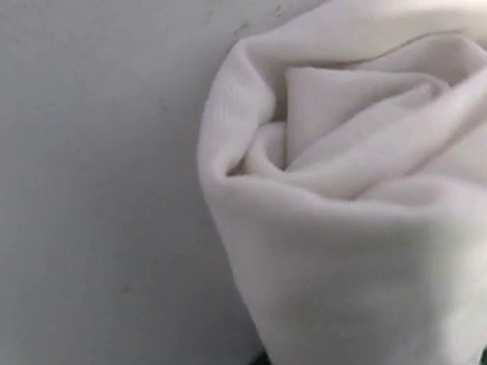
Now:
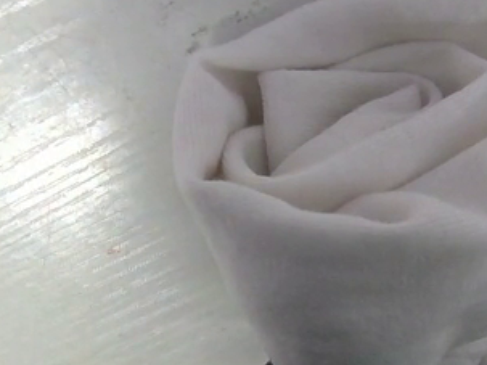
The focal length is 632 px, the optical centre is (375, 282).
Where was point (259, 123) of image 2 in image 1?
[283, 118]
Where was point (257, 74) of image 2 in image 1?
[287, 69]
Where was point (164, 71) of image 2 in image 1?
[203, 74]
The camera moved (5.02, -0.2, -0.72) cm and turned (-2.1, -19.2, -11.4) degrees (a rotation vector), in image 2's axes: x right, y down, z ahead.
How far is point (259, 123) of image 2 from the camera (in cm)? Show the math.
Same point in image 1: (283, 118)
Lens distortion: small
Without the rotation = (283, 118) rotated by (2.1, 19.2, 11.4) degrees = (534, 96)
Disparity in x = 534 - 259 = 275 px
Pixels from centre = 534 - 375 = 159 px
Depth = (focal length * move right - pixels from centre * move ahead) / disparity = (632 * 5.02 - 159 * (-0.72)) / 275 = (3172.64 - (-114.48)) / 275 = 3287.12 / 275 = 12.0 cm
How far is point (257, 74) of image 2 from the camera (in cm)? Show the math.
Same point in image 1: (287, 69)
Lens distortion: small
Without the rotation = (287, 69) rotated by (2.1, 19.2, 11.4) degrees = (548, 46)
Disparity in x = 548 - 257 = 291 px
Pixels from centre = 548 - 375 = 173 px
Depth = (focal length * move right - pixels from centre * move ahead) / disparity = (632 * 5.02 - 173 * (-0.72)) / 291 = (3172.64 - (-124.56)) / 291 = 3297.2 / 291 = 11.3 cm
